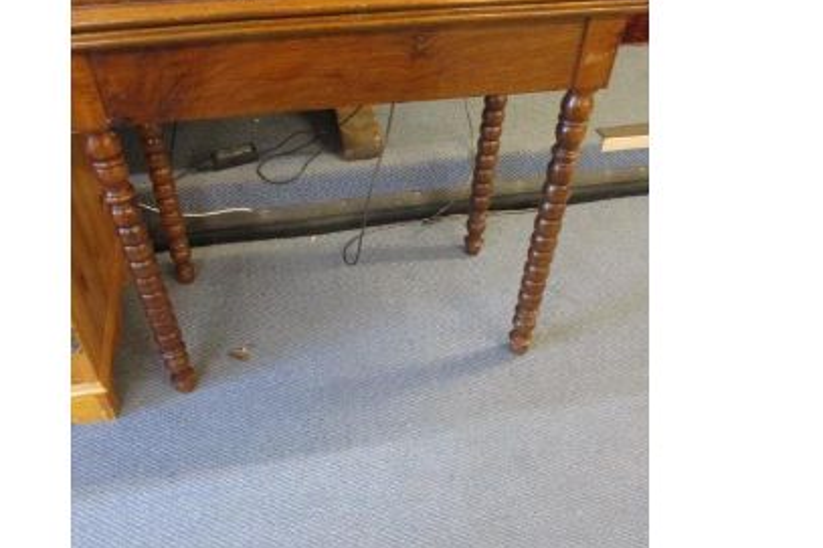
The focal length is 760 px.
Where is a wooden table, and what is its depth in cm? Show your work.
Position in the image: (338, 45)
Edge pixels: (71, 73), (646, 9)
Size in the image = √((646 - 71)² + (73 - 9)²) = 579 px
Real size ≈ 83.9 cm
Depth = focal length × real size / size in the image = 760 × 83.9 / 579 = 110.1 cm
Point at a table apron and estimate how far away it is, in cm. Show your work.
Position in the image: (348, 69)
Edge pixels: (77, 81), (615, 49)
Size in the image = √((615 - 77)² + (81 - 49)²) = 539 px
Real size ≈ 78.3 cm
Depth = focal length × real size / size in the image = 760 × 78.3 / 539 = 110.4 cm
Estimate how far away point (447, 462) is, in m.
1.420
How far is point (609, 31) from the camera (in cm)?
112.8
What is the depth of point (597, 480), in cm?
139.5
